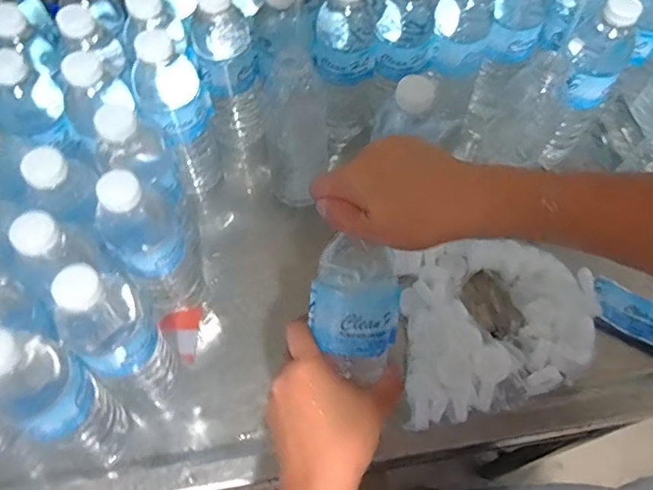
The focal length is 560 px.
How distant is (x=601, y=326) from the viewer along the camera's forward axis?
0.581 metres

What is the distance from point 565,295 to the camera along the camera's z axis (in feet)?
1.831

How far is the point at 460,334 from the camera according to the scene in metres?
0.531

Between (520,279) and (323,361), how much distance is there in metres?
0.281

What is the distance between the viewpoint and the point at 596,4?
0.573 metres

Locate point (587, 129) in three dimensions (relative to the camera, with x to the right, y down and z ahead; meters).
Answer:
(0.324, -0.143, 0.693)

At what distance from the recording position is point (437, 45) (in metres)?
0.577

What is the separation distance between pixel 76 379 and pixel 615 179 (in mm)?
400

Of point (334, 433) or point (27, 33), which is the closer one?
point (334, 433)

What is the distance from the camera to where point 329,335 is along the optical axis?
40.2cm

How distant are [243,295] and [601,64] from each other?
1.500 feet

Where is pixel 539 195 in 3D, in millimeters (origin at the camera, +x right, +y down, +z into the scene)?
(134, -31, 352)

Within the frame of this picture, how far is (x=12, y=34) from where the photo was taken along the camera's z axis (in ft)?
1.641

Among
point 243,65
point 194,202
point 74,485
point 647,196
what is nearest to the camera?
point 647,196

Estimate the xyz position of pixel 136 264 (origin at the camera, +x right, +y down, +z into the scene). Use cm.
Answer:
(-16.0, 1.6, 47.1)

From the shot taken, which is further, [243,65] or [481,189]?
[243,65]

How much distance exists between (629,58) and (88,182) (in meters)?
0.558

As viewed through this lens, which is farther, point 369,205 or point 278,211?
point 278,211

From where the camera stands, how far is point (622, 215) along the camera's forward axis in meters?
0.342

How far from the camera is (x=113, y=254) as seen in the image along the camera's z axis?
1.511 feet

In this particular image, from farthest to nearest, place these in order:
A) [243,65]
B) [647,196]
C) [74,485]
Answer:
[243,65], [74,485], [647,196]

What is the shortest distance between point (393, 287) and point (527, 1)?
37.6 cm

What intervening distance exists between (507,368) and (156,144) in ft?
1.273
